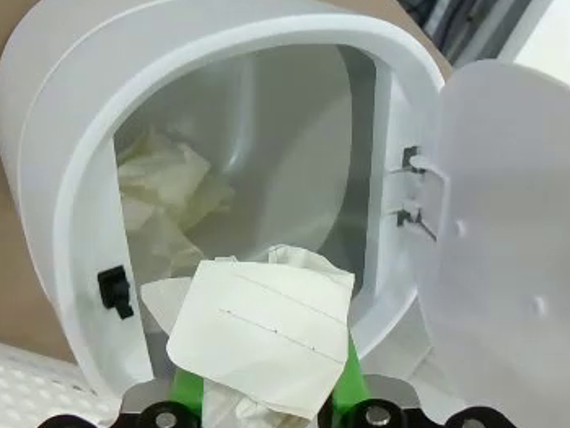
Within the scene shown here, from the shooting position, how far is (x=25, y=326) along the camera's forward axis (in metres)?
0.290

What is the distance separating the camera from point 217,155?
29.4cm

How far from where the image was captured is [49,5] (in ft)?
0.680

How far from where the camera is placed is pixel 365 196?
8.67 inches

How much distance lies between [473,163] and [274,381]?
0.292ft

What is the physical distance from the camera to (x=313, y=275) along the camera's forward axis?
0.126 meters

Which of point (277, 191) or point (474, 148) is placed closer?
point (474, 148)

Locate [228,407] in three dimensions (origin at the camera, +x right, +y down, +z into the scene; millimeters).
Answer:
(-11, 39, 114)

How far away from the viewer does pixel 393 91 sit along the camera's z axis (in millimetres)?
179

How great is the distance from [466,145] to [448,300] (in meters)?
0.054

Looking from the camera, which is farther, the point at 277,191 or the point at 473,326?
the point at 277,191

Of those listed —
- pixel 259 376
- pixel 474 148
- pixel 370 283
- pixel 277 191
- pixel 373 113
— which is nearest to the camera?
pixel 259 376

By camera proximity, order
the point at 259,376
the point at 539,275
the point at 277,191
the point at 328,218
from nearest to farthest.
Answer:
the point at 259,376 → the point at 539,275 → the point at 328,218 → the point at 277,191

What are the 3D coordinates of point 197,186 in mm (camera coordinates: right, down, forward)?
(-42, -13, 286)

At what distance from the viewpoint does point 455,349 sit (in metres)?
0.189

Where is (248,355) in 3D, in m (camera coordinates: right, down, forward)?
(-0.007, 0.029, 0.117)

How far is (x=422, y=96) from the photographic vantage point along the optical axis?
176 mm

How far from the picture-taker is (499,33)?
1.688 metres

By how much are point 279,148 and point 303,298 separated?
156 mm

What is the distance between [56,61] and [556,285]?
14.5cm

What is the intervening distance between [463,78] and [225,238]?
0.158m

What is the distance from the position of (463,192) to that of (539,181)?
39 mm

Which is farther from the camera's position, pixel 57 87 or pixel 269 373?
pixel 57 87
